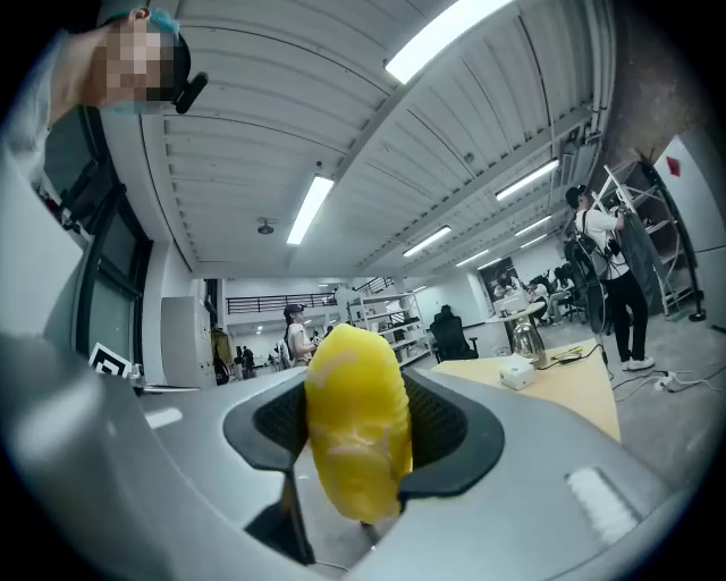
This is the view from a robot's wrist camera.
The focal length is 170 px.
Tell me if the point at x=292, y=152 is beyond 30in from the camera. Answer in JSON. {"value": true}
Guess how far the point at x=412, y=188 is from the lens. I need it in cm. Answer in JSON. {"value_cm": 225.9}
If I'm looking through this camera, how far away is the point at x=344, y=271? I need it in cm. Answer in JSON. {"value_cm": 431.2}
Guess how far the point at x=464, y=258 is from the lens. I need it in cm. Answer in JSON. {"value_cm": 477.0}
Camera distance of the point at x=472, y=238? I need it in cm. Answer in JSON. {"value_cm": 404.0}
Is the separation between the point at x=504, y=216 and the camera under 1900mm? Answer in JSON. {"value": false}
